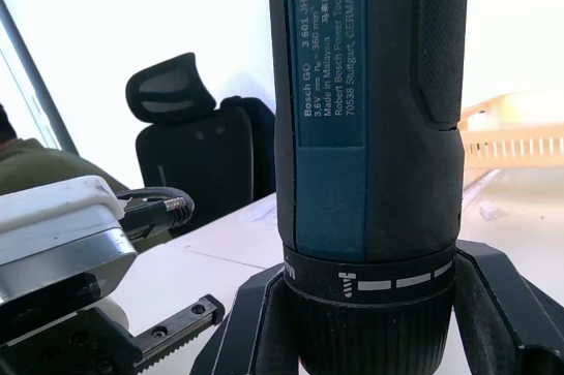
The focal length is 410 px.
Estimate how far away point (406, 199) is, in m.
0.070
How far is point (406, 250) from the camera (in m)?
0.072
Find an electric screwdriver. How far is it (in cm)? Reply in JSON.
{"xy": [368, 68], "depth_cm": 6.3}
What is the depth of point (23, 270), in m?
0.096
